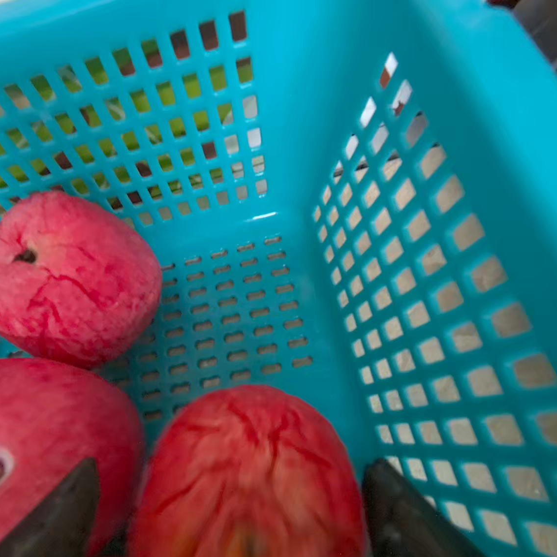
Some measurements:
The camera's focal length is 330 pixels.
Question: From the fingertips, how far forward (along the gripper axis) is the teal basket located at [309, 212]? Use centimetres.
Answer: Around 10.4 centimeters forward.

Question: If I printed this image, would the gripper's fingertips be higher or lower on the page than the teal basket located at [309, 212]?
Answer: The gripper's fingertips are lower in the image.

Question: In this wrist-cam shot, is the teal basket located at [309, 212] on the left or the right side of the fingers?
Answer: Right for the teal basket located at [309, 212].

